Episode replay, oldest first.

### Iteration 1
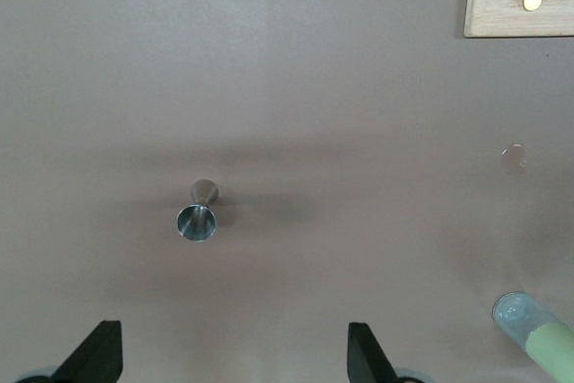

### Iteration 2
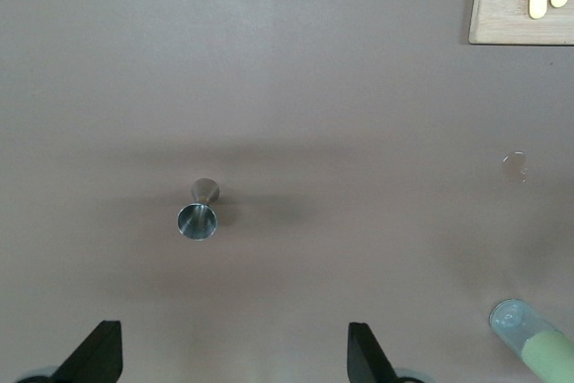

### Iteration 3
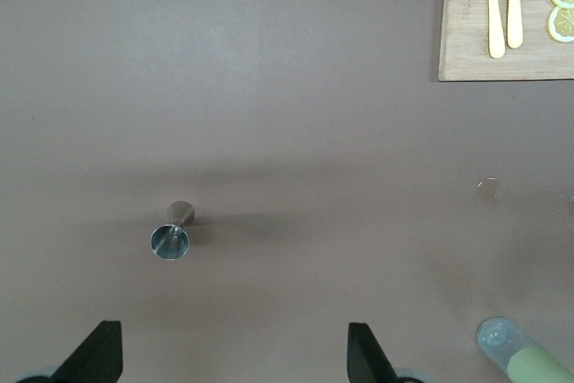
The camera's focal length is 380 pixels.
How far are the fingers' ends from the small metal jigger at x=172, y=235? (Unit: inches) around 14.0 in
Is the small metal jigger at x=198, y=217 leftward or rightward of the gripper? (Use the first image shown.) left
